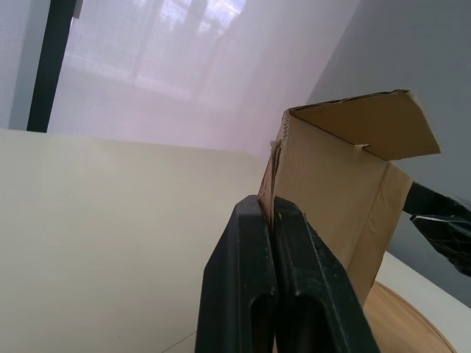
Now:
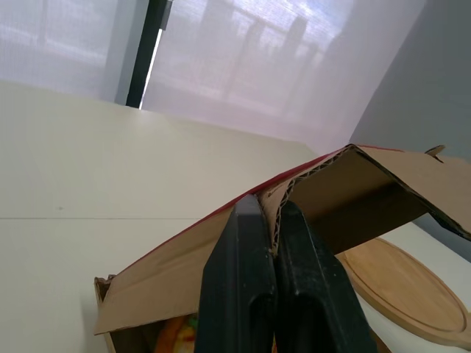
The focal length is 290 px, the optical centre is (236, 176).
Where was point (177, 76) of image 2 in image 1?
[99, 78]
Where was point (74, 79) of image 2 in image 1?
out of view
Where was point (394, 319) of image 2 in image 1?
out of view
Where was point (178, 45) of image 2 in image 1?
[99, 39]
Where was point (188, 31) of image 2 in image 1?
[112, 22]
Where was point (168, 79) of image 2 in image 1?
[86, 82]
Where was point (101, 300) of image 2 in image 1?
out of view
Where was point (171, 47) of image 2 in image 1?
[89, 42]
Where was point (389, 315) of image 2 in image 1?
out of view
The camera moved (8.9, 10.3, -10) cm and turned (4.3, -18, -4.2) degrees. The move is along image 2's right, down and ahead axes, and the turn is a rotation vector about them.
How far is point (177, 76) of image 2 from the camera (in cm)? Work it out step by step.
Match in image 1: (99, 78)
Lens distortion: small
Without the rotation = (99, 78) rotated by (-4.3, 18, 4.2) degrees = (206, 103)
Parallax in x = 206 − 177 = 29 px
Pixels from centre = 206 − 236 = -30 px
Depth = (focal length × move right − pixels from centre × move ahead) ÷ parallax = (290 × 8.9 − (-30) × (-10)) ÷ 29 = (2581 − 300) ÷ 29 = 2281 ÷ 29 = 78.7 cm
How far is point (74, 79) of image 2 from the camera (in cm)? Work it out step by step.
Match in image 1: out of view, so can't triangulate
Depth ≈ 70.0 cm
